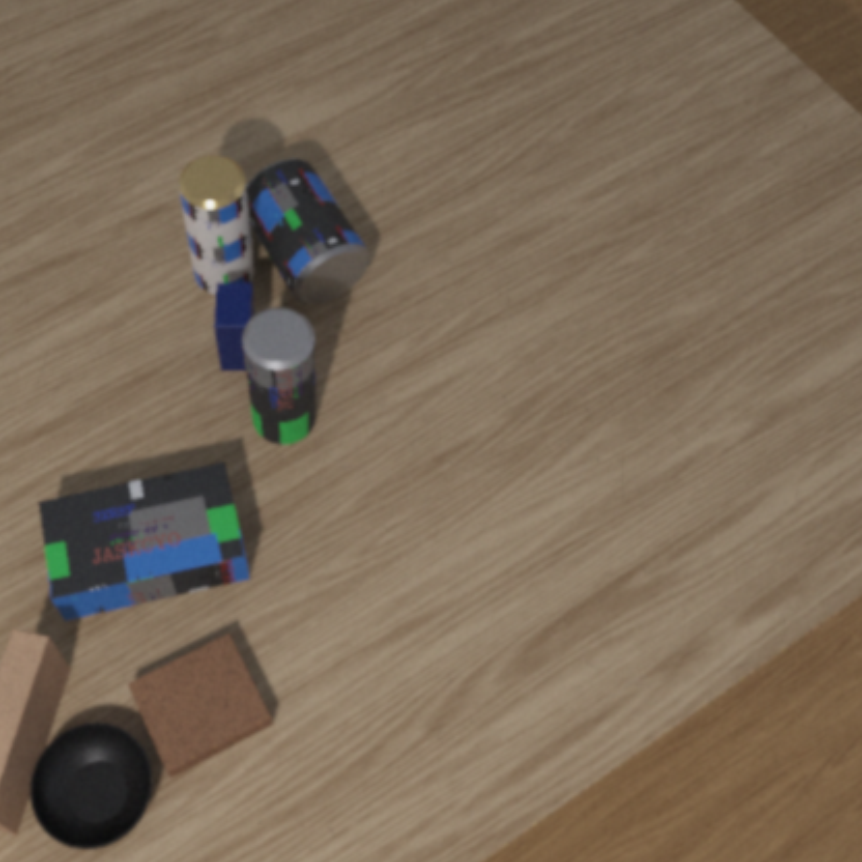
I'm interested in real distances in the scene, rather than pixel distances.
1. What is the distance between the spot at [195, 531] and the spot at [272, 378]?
around 0.13 metres
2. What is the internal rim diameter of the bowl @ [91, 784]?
around 0.08 metres
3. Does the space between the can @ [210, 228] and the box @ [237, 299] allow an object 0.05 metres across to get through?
no
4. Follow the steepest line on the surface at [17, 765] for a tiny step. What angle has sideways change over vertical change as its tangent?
around 0 degrees
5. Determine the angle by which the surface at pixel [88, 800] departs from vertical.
around 90 degrees
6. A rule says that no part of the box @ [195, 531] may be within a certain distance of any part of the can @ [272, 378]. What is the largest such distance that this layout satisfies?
around 0.05 metres
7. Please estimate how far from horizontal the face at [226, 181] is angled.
around 2 degrees
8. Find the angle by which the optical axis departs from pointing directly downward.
around 27 degrees
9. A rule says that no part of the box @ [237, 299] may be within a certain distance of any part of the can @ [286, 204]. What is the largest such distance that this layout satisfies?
around 0.03 metres
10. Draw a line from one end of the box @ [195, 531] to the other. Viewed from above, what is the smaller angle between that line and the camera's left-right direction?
around 16 degrees
